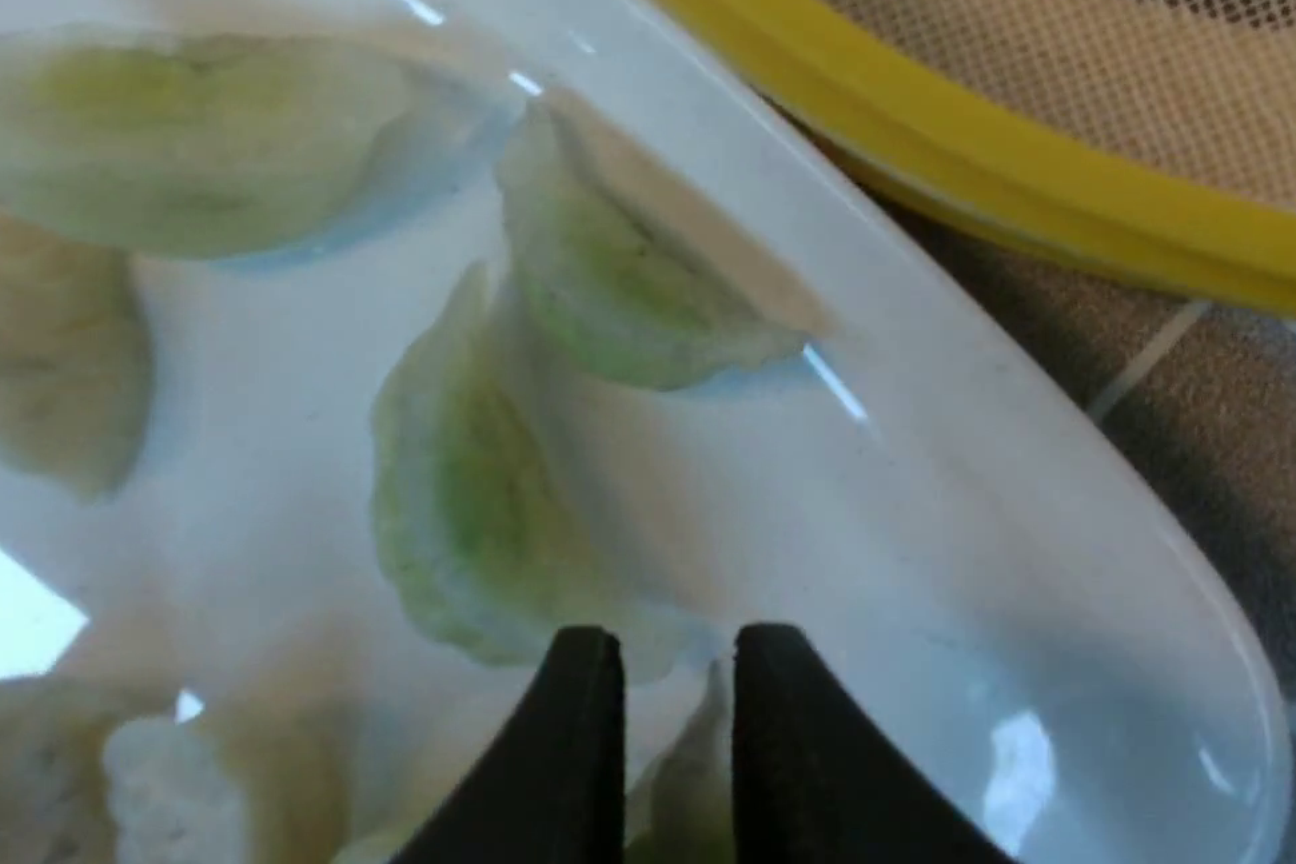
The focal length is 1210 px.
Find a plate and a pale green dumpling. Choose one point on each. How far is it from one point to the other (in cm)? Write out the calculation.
Plate: pixel (874, 494), depth ≈ 16.9 cm
Pale green dumpling: pixel (168, 144), depth ≈ 17.1 cm
Offset in the image plane ≈ 11.1 cm
Depth offset = 17.1 - 16.9 = 0.2 cm
Straight-line distance = sqrt(offset in the image plane^2 + depth offset^2) = sqrt(11.1^2 + 0.2^2) = 11.1 cm
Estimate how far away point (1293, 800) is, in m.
0.170
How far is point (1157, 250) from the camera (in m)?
0.104
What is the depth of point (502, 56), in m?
0.168
